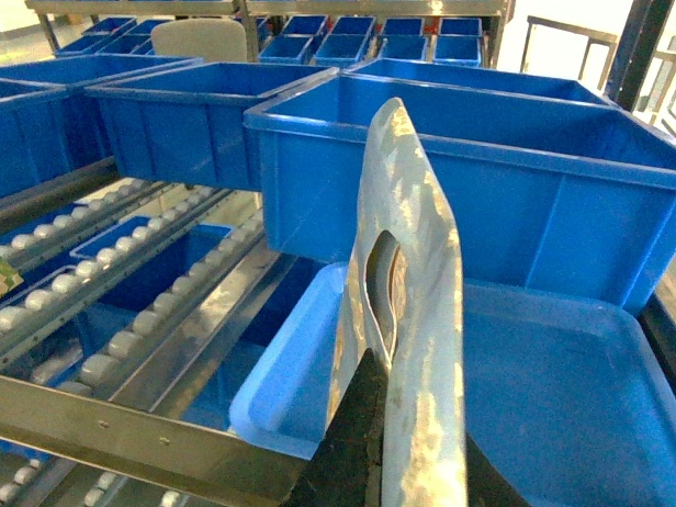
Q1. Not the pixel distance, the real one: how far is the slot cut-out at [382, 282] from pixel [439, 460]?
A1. Approx. 0.048 metres.

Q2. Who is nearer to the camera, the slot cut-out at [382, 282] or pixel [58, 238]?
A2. The slot cut-out at [382, 282].

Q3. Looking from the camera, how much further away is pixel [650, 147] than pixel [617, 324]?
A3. Approx. 0.079 metres.

